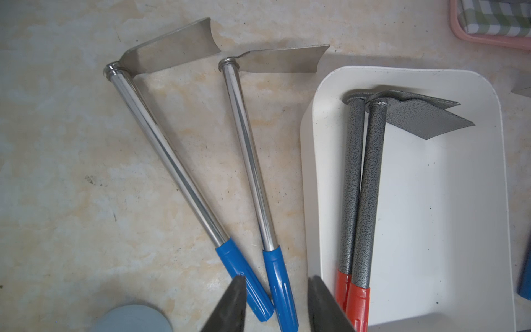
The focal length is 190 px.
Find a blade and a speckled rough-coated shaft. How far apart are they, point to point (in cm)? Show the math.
Blade: pixel (189, 44), depth ~ 22.7 cm
Speckled rough-coated shaft: pixel (362, 255), depth ~ 23.6 cm
Offset across the image ~ 32.7 cm
Depth offset = 23.6 - 22.7 = 0.9 cm
Distance = sqrt(offset across the image**2 + depth offset**2) = sqrt(32.7**2 + 0.9**2) = 32.7 cm
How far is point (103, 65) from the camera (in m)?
0.239
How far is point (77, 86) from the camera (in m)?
0.234
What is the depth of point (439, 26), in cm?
31.3
